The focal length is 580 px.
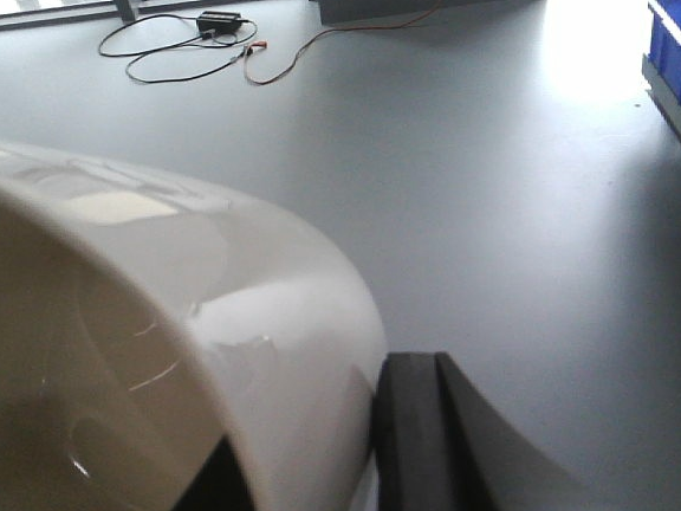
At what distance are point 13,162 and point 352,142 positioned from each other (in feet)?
5.669

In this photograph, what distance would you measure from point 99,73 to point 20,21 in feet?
2.366

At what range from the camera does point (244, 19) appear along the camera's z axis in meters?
2.408

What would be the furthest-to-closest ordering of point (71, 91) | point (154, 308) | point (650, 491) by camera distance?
point (71, 91), point (650, 491), point (154, 308)

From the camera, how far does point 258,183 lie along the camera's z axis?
1734 millimetres

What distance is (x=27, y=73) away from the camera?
7.903 ft

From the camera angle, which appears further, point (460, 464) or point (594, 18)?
point (594, 18)

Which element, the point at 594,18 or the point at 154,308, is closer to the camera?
the point at 154,308

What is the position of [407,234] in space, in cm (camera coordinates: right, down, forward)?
(17.3, -5.4, 150.7)

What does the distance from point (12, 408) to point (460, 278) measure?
1.275m

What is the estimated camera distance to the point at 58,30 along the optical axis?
264.0 centimetres

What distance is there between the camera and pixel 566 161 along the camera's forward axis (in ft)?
5.232

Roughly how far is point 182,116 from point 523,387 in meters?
1.455

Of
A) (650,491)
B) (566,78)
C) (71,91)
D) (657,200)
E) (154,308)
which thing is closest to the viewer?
(154,308)

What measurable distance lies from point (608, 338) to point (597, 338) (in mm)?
21

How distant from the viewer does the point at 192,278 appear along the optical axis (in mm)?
91

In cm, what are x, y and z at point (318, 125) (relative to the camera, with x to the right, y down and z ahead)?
(-7.1, -42.0, 187.6)

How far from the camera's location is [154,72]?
88.84 inches

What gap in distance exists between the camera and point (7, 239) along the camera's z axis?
15.8cm

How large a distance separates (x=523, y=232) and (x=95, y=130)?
1492 mm

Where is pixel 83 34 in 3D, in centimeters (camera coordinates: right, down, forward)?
(-112.6, -96.9, 257.1)

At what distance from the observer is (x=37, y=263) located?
0.550 feet

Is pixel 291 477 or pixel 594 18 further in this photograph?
pixel 594 18
